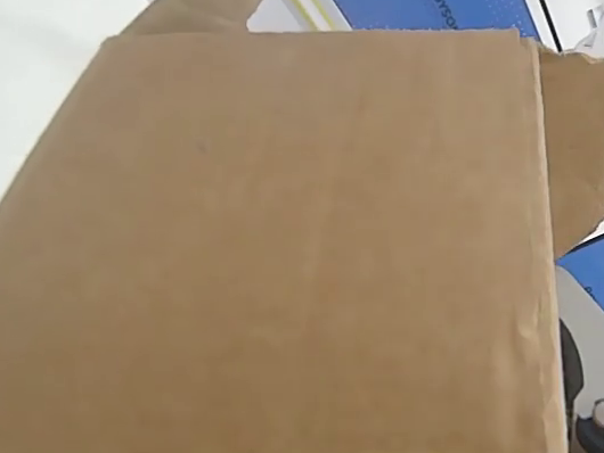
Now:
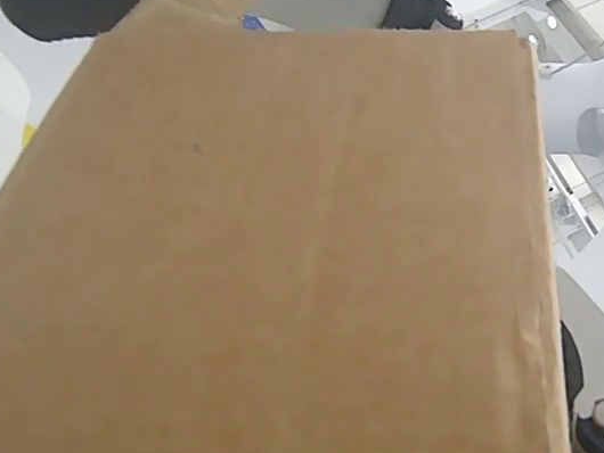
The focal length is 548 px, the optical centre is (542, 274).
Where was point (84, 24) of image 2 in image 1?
hidden
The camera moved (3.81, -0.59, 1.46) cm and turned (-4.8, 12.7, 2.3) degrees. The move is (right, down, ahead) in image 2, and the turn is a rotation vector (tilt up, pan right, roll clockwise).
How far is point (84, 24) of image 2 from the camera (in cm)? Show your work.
Match in image 1: hidden, so can't triangulate
Estimated depth ≈ 13.7 cm
